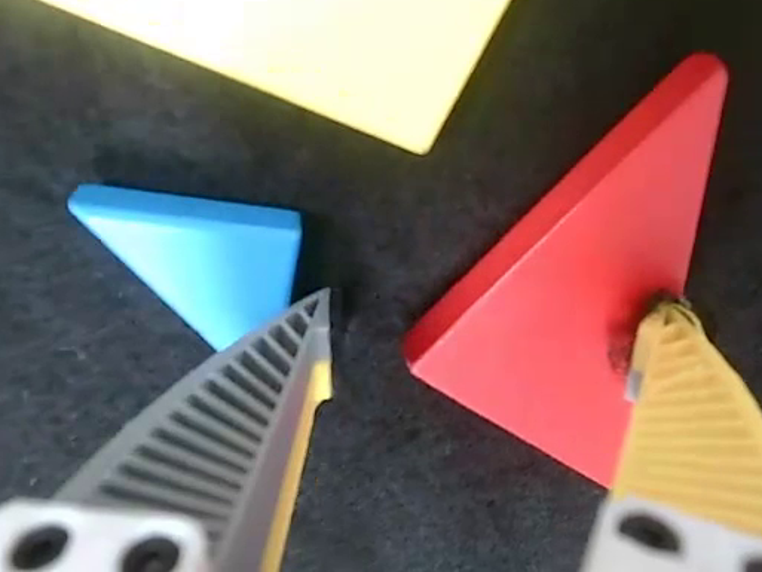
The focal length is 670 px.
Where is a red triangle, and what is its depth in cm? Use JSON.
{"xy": [516, 342], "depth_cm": 11.9}
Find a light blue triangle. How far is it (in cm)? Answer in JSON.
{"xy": [216, 259], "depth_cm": 10.2}
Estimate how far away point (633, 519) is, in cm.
7.3
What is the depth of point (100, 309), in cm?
11.5
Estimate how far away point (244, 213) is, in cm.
10.3
